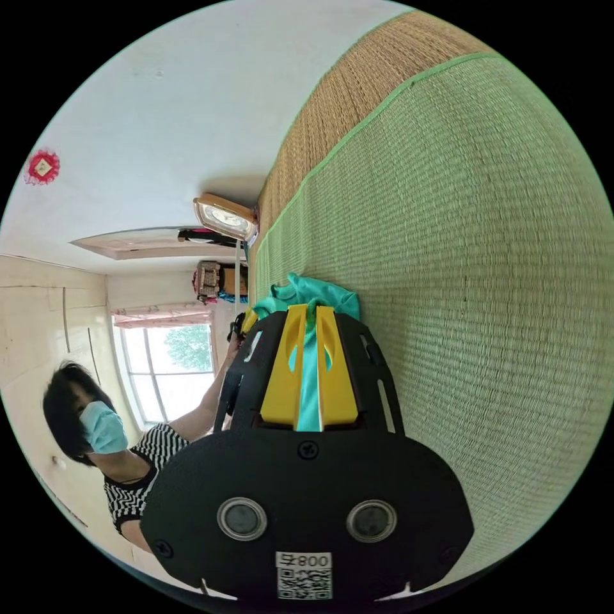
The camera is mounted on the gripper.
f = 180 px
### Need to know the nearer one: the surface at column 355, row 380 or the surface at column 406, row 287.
The surface at column 355, row 380

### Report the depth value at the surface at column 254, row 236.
86.7 cm

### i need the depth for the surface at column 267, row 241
65.3 cm

